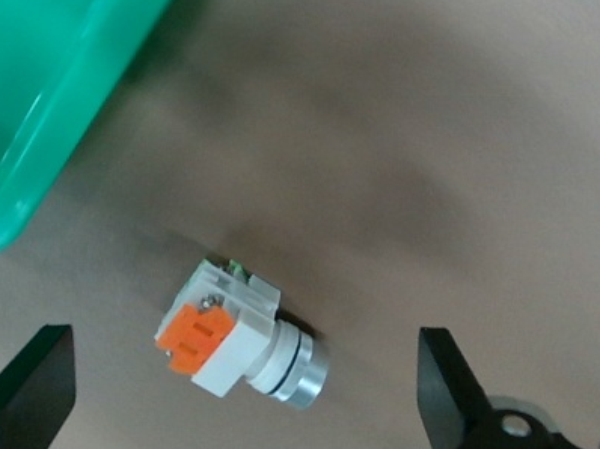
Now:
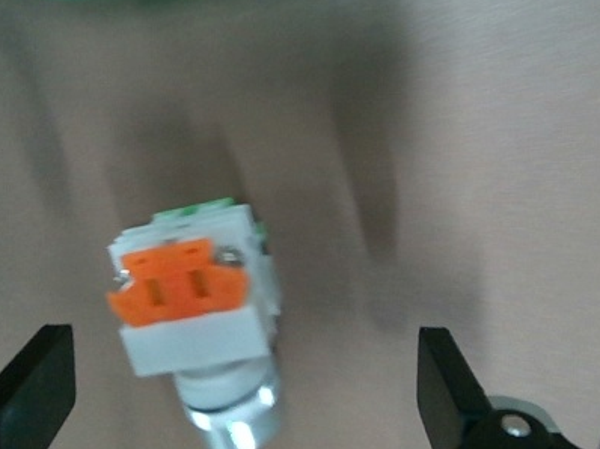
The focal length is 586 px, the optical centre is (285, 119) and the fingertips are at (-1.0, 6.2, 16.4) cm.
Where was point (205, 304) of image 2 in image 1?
[216, 337]
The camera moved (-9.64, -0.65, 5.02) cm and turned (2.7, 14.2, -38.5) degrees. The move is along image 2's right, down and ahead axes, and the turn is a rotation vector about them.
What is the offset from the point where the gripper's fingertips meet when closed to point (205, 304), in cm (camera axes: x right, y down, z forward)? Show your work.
Same point in image 1: (216, 337)
Lens distortion: small
With the camera's turn undone = (216, 337) rotated by (-2.7, -14.2, 38.5) degrees = (-79, 237)
Disparity in x = -79 - 205 = -284 px
Pixels from centre = -79 - 285 = -364 px
Depth = (focal length * move right - pixels from centre * move ahead) / disparity = (586 * (-9.64) - (-364) * 5.02) / (-284) = (-5649.04 - (-1827.28)) / (-284) = -3821.76 / (-284) = 13.5 cm
Right of the camera = (x - centre x) * depth / focal length = (205 - 285) * 13.5 / 586 = -1.8 cm
Down from the camera = (y - centre y) * depth / focal length = (304 - 119) * 13.5 / 586 = 4.3 cm
From the fingertips = (right, down, depth) - fingertips = (-1.8, 4.3, 13.5) - (-1.0, 6.2, 16.4) = (-0.8, -1.9, -2.9) cm
Is that point where the fingertips would close? no
